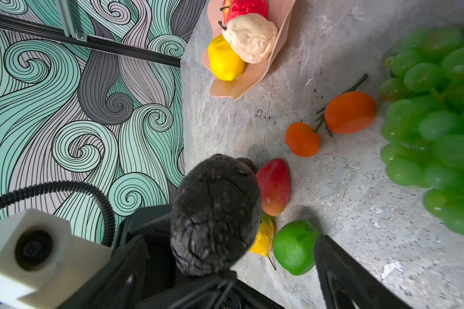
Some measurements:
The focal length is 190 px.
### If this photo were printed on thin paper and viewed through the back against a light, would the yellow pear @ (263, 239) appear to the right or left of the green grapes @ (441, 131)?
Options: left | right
right

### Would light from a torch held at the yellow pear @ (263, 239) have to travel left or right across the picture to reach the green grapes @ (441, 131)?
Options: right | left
right

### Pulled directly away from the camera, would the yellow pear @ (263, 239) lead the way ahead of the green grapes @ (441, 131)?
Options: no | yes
yes

